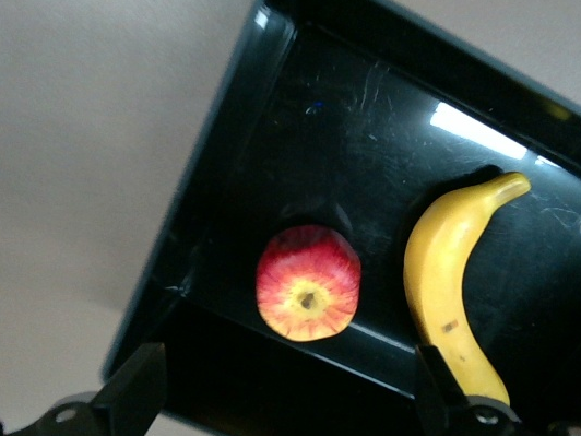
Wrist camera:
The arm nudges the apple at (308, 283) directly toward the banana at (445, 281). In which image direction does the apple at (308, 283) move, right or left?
right
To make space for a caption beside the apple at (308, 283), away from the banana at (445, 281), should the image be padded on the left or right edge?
left
